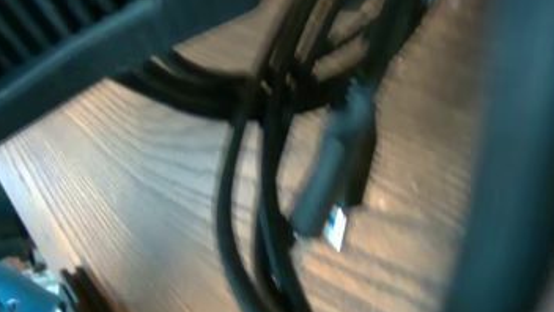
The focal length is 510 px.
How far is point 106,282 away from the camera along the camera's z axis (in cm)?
41.2

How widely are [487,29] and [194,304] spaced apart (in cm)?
22.3

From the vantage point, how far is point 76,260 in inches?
18.35

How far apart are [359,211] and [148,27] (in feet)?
0.45

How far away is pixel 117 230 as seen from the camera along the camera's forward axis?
388 mm

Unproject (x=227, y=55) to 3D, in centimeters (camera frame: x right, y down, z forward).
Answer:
(-2.5, -5.0, 26.1)

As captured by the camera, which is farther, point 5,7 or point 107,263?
point 107,263

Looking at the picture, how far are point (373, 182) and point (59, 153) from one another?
389mm

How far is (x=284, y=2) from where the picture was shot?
8.90 inches

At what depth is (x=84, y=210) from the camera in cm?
44.3

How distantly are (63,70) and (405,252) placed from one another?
0.445 ft

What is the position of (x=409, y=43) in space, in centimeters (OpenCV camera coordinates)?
(4.5, -3.8, 17.8)

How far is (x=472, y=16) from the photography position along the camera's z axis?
0.16m

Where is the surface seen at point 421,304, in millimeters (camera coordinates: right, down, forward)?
(51, 52, 178)

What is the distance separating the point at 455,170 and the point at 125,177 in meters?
0.26

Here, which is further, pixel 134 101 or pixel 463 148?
pixel 134 101

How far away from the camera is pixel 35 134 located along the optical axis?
0.55 meters

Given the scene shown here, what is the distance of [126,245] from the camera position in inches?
14.71

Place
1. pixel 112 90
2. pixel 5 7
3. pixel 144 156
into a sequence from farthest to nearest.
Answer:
pixel 112 90 > pixel 144 156 > pixel 5 7

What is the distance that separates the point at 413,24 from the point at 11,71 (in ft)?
0.43

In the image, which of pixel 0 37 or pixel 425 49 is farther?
pixel 425 49

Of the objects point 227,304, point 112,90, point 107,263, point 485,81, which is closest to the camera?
point 485,81

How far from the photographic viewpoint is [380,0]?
182 millimetres
